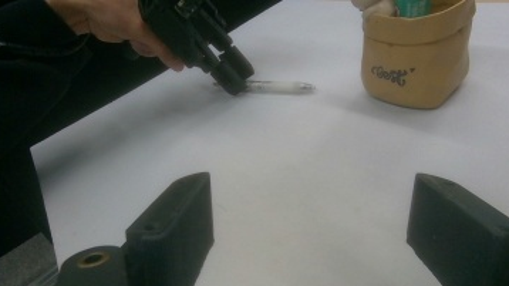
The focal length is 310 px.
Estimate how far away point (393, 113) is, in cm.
26.6
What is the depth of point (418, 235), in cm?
9.5
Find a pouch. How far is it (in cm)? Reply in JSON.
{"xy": [415, 64], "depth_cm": 22.8}
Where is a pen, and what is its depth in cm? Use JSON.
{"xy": [283, 87], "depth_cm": 34.0}
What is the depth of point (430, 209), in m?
0.089
